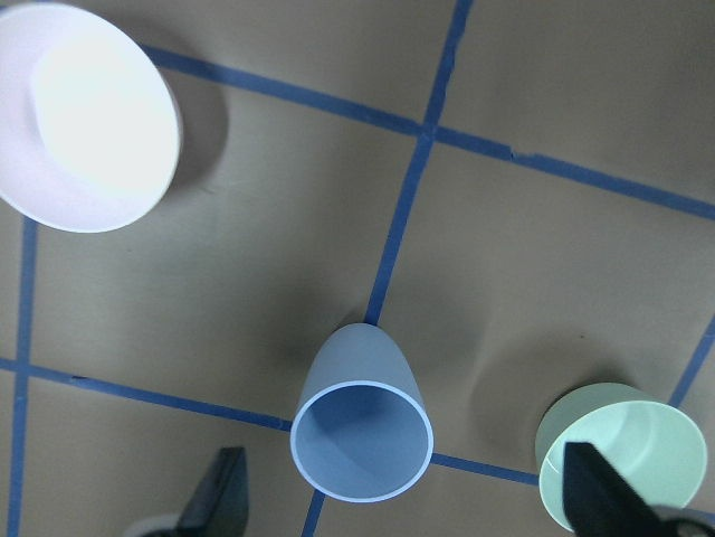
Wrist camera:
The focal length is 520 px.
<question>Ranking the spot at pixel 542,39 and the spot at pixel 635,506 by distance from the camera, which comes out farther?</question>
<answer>The spot at pixel 542,39</answer>
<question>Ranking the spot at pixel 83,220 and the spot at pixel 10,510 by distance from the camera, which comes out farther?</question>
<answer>The spot at pixel 10,510</answer>
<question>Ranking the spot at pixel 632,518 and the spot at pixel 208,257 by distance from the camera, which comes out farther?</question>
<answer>The spot at pixel 208,257</answer>
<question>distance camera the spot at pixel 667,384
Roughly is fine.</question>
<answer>39 cm</answer>
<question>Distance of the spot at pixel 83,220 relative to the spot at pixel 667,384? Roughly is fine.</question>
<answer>42 cm</answer>
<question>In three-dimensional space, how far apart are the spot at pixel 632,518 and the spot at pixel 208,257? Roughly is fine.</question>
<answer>30 cm</answer>
